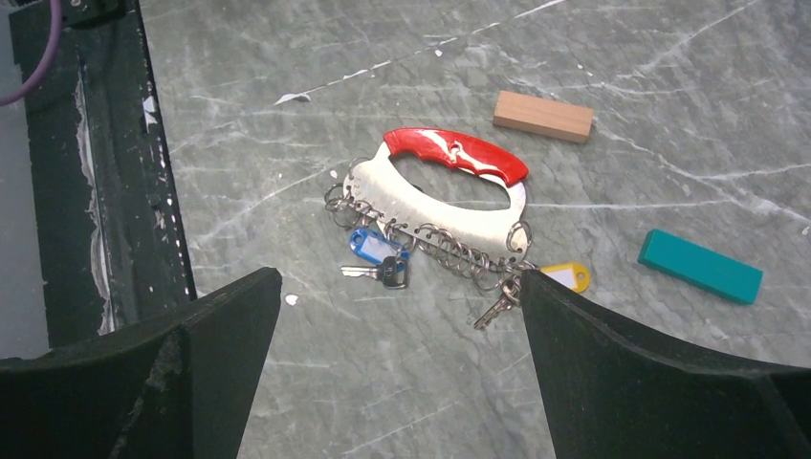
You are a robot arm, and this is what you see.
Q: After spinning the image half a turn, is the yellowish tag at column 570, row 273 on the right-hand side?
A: no
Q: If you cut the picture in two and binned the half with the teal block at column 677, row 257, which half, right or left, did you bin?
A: right
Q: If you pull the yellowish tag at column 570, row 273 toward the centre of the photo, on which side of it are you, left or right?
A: left
